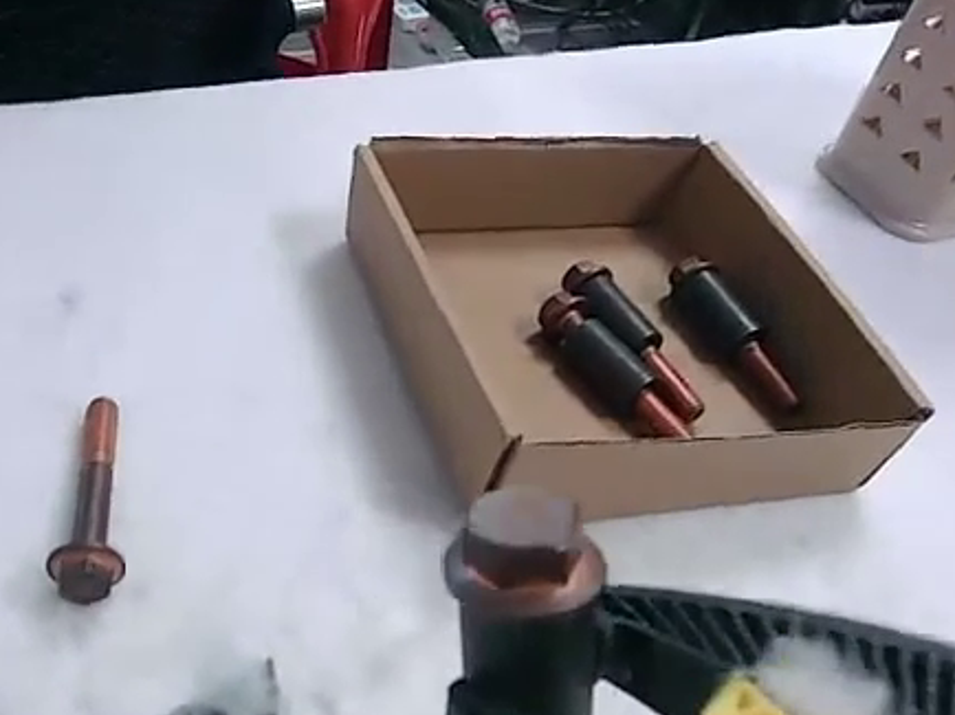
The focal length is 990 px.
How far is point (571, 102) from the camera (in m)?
0.48
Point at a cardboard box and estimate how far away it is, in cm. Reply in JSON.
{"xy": [689, 465], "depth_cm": 30.3}
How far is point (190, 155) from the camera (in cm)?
41.9
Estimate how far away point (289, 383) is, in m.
0.34
